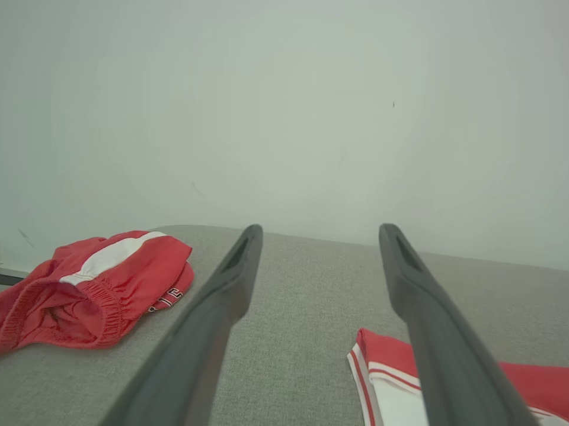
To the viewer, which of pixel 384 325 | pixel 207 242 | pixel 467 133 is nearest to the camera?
pixel 384 325

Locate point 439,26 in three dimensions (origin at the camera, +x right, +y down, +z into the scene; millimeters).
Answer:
(290, -353, 512)

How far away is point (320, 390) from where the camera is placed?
231mm

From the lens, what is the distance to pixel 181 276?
0.344m

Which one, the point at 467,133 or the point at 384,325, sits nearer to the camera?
the point at 384,325

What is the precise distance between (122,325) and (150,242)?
0.102 meters

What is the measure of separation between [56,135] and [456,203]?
91.3 cm

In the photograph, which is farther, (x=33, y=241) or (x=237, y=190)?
(x=33, y=241)

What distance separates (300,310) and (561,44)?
696mm

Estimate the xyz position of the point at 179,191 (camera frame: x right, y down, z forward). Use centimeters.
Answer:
(-23.9, -4.7, 68.8)

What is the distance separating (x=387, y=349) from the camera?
234mm

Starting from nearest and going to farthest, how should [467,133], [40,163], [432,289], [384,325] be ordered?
[432,289]
[384,325]
[467,133]
[40,163]

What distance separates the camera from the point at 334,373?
9.67 inches

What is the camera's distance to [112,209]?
72.5 centimetres

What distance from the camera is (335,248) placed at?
18.81 inches

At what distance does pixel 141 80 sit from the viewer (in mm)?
624

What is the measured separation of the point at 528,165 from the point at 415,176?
0.247 metres

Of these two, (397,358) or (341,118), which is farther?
(341,118)

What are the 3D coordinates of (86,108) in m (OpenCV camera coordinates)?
(-0.425, -0.225, 0.657)

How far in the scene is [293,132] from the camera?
0.612 meters

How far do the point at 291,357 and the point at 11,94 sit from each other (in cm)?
83.3

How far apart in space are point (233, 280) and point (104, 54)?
727 mm

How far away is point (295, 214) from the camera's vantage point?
0.667 metres
